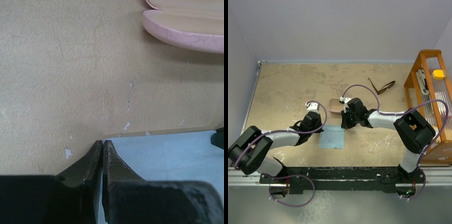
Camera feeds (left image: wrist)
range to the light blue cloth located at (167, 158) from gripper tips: 65 mm.
